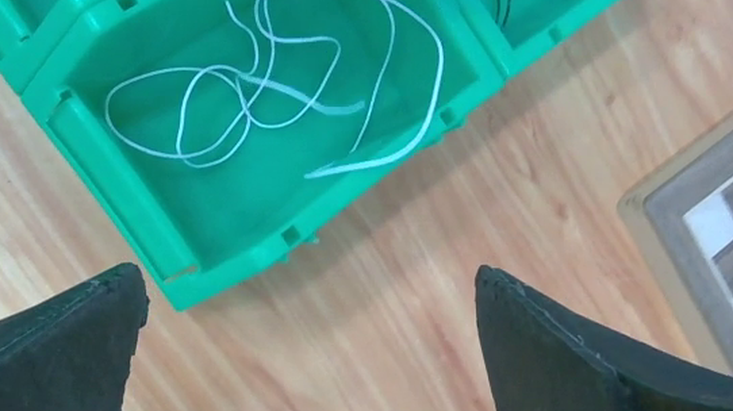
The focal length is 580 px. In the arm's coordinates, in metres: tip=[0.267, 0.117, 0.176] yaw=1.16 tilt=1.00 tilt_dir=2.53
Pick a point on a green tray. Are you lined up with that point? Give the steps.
Green tray: at (213, 222)
Spot straight below the gripper: (257, 277)
Gap right in the image ≈ -0.012 m
Gap up in the image ≈ 0.028 m
Image right, in the arm's axes = (cos(yaw), sin(yaw)) = (cos(1.16), sin(1.16)) = (0.399, 0.917)
Image up, in the arm's axes = (-sin(yaw), cos(yaw)) = (-0.917, 0.399)
Move = gap right * image right + gap up * image up = -0.012 * (0.399, 0.917) + 0.028 * (-0.917, 0.399) = (-0.030, 0.000) m
Goal = tip + move = (0.267, 0.117) + (-0.030, 0.000) = (0.237, 0.117) m
Distance to move = sqrt((-0.030)^2 + 0.000^2) = 0.030 m
Lined up (within 0.02 m)? 0.030 >= 0.02, so no
